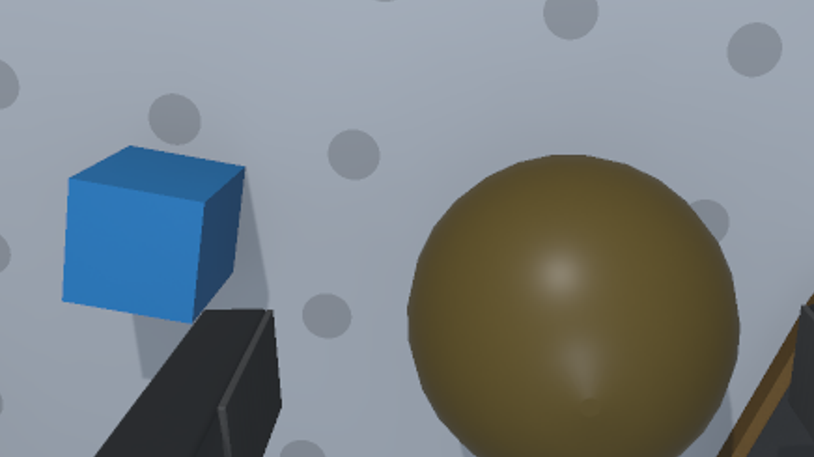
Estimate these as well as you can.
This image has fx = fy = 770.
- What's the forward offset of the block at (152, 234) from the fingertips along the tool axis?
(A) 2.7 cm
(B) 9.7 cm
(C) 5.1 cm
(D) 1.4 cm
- A
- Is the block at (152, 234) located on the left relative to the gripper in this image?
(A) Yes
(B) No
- A
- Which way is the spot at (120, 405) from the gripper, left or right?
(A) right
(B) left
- B
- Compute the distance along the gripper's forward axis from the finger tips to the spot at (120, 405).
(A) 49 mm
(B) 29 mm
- A
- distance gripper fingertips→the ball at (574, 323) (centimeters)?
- 1.1 cm.
